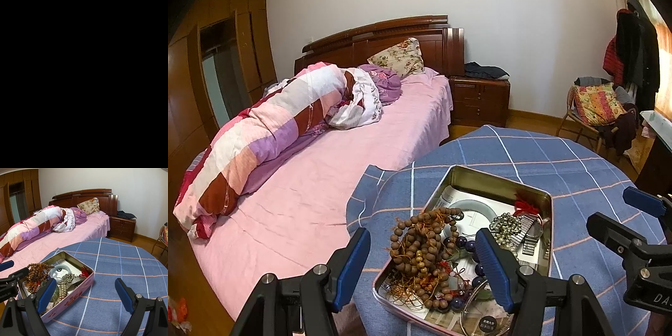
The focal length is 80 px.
Question: Is the blue checked cloth at pixel x=121, y=265 less than 47 centimetres away from where the picture was taken?
Answer: Yes

Question: Range to the point at x=21, y=230?
Answer: Roughly 70.2 centimetres

Question: How far away does the point at x=126, y=265 sit from the point where this was shot?
Answer: Roughly 27.7 centimetres

Question: Say how much deeper the point at x=109, y=192 sits than the point at x=93, y=287.
Answer: Roughly 117.8 centimetres

Question: Estimate the distance between the camera and the point at x=47, y=245.
Answer: Roughly 72.8 centimetres

Question: What's the length of the vector from the blue checked cloth at pixel x=121, y=265 to the point at x=76, y=317?
Answer: Roughly 22.5 centimetres

